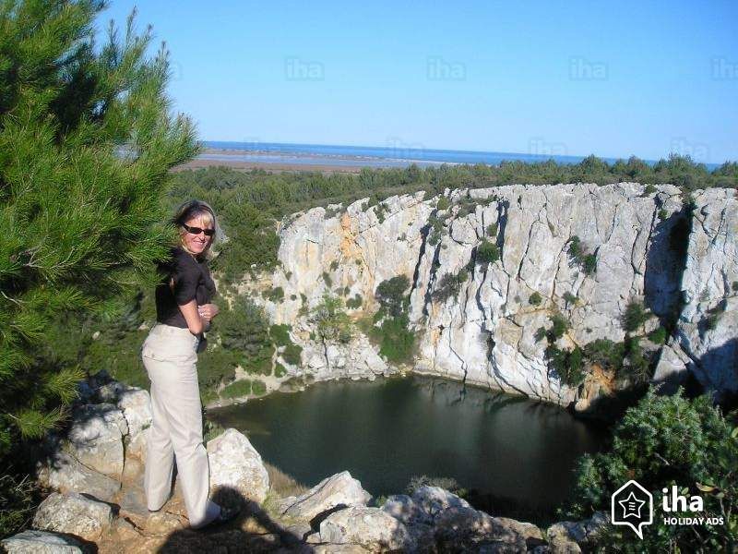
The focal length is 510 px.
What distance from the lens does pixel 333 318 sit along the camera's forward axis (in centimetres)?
3381

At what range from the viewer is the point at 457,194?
1460 inches

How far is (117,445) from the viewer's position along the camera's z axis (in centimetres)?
540

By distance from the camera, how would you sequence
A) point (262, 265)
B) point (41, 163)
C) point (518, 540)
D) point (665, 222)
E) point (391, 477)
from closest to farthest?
point (41, 163), point (518, 540), point (391, 477), point (665, 222), point (262, 265)

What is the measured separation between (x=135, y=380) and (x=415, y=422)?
510 inches

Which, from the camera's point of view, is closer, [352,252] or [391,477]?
[391,477]

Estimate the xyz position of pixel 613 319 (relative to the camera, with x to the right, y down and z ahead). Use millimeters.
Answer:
(13999, 2408, 29422)

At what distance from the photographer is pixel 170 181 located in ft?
12.4

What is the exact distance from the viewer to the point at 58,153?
339cm

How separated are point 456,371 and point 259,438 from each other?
47.6ft

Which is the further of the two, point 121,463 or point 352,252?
point 352,252

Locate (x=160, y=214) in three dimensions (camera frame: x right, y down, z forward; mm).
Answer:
(-1394, -417, 3438)

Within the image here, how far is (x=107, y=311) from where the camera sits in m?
3.50

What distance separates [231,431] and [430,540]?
8.32 feet

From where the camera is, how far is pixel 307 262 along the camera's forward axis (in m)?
35.3

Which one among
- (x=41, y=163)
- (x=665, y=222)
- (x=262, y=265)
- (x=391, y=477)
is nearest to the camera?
(x=41, y=163)

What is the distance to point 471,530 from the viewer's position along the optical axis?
4.75m

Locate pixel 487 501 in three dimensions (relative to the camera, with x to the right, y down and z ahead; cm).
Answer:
(403, 763, 1742)

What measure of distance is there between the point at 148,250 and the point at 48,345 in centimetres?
377

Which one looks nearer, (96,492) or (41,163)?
(41,163)

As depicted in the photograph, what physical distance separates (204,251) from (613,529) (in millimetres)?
3344

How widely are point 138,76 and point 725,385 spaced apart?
93.9 feet

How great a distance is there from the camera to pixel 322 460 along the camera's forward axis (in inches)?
814
